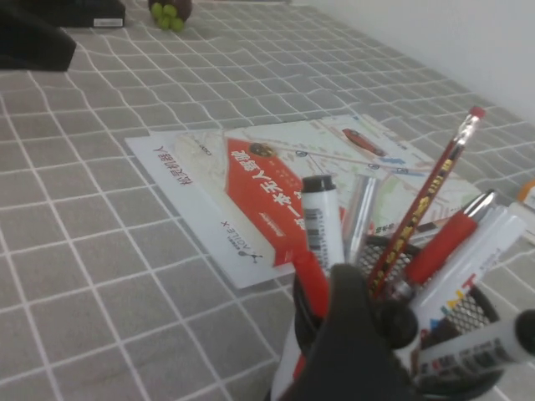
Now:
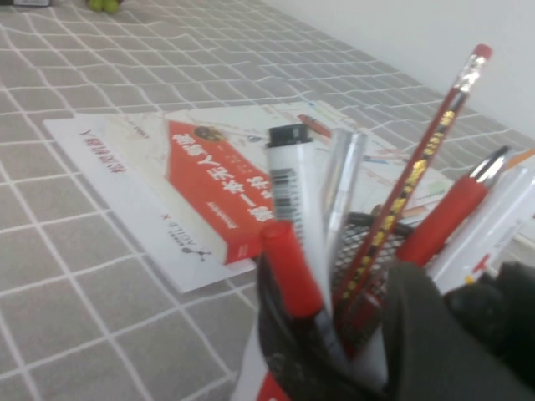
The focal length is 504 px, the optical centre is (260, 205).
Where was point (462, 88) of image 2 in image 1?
[459, 141]
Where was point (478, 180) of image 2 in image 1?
[469, 215]
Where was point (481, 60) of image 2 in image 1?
[475, 118]
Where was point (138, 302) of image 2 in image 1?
[204, 295]
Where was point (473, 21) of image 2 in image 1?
[520, 31]
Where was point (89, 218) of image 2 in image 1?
[164, 224]
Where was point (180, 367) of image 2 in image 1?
[236, 348]
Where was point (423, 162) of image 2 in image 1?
[427, 199]
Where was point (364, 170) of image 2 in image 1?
[400, 183]
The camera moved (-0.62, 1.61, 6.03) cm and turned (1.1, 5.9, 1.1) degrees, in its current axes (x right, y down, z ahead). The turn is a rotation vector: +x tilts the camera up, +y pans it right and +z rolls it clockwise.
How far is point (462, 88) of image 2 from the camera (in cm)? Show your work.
Match in image 1: (459, 141)
Lens distortion: small
Corrected for the turn = (459, 141) rotated by (-1.1, -5.9, -1.1) degrees = (400, 150)
Shift in x = 400 − 462 = -62 px
Pixels from centre = 400 − 260 = 140 px
Depth = (focal length × move right − pixels from centre × move ahead) ÷ shift = (504 × (-0.62) − 140 × 6.03) ÷ (-62) = (-312.48 − 844.2) ÷ (-62) = -1156.68 ÷ (-62) = 18.7 cm
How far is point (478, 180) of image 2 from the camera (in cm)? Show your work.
Match in image 1: (469, 215)
Lens distortion: small
Corrected for the turn = (469, 215) rotated by (-1.1, -5.9, -1.1) degrees = (411, 221)
Shift in x = 411 − 478 = -67 px
Pixels from centre = 411 − 260 = 151 px
Depth = (focal length × move right − pixels from centre × move ahead) ÷ shift = (504 × (-0.62) − 151 × 6.03) ÷ (-67) = (-312.48 − 910.53) ÷ (-67) = -1223.01 ÷ (-67) = 18.3 cm
